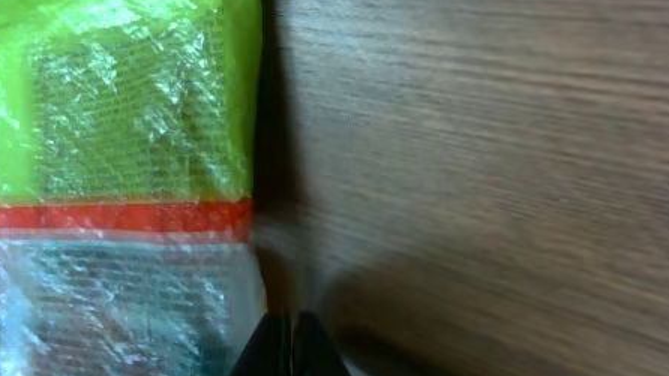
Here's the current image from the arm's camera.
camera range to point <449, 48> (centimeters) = 8
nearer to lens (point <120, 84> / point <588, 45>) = point <588, 45>
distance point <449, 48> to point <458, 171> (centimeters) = 2
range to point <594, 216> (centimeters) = 8
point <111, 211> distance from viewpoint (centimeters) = 10
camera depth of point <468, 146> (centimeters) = 8
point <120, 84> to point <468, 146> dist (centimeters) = 7
